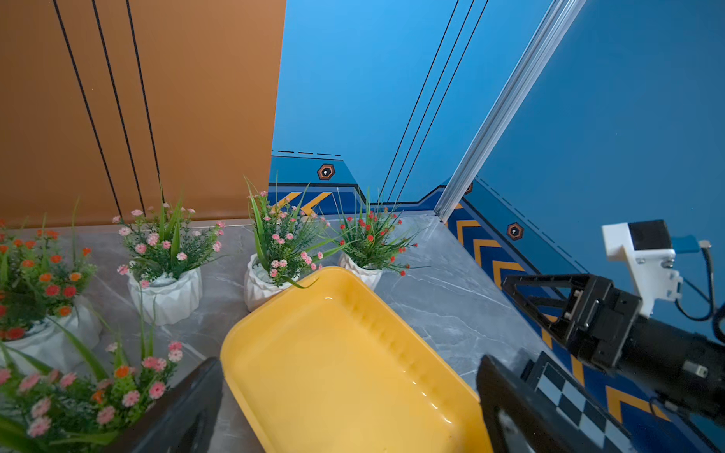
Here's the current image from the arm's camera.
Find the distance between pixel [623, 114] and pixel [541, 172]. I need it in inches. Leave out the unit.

6.9

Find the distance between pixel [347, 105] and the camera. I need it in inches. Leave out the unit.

21.8

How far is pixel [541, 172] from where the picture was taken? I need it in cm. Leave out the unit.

69.0

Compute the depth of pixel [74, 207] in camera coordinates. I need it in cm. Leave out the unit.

44.7

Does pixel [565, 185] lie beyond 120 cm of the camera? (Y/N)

N

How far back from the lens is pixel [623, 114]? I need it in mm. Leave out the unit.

556

